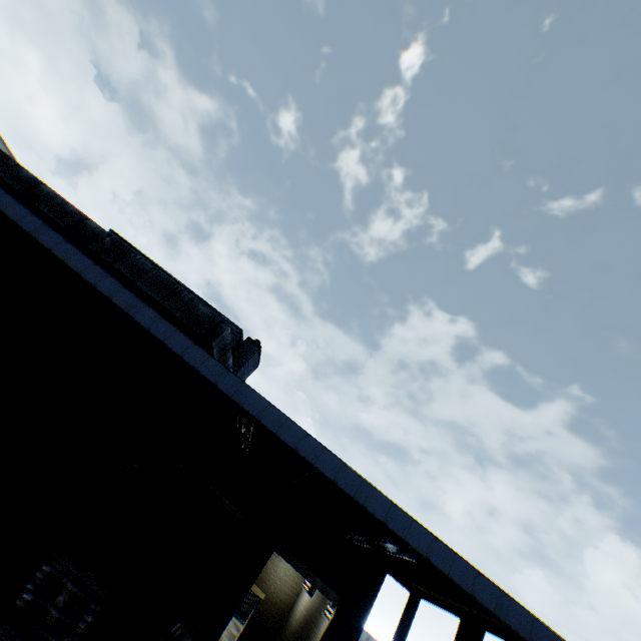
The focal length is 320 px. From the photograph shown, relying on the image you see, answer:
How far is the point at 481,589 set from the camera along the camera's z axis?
5.48 m

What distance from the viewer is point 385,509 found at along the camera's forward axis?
5770mm

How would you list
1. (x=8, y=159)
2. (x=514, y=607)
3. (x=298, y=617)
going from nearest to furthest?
1. (x=514, y=607)
2. (x=8, y=159)
3. (x=298, y=617)

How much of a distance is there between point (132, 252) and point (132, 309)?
302 centimetres

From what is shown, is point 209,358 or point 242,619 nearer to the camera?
point 209,358

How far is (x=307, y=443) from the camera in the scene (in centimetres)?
605

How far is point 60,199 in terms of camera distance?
360 inches

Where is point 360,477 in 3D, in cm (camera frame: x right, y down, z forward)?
(73, 291, 595)

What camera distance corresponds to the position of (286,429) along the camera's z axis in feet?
20.0

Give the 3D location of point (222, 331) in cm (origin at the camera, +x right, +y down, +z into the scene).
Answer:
(-251, 27, 823)

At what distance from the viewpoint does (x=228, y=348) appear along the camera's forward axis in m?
9.27

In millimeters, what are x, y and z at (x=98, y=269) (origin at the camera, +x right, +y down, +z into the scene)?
(-4767, -1087, 6887)

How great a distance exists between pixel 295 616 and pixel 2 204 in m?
17.3

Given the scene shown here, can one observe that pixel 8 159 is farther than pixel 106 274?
Yes

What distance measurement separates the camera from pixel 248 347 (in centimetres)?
1310

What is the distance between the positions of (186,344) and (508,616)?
7.46m

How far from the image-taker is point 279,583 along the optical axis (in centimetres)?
1509

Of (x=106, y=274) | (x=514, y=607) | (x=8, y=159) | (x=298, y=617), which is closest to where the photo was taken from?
(x=514, y=607)

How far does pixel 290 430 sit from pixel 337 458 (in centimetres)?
101

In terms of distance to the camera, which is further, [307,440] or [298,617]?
[298,617]

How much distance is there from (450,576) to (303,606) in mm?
11267

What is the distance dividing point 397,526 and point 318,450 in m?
1.87

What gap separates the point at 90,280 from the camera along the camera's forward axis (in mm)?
6723
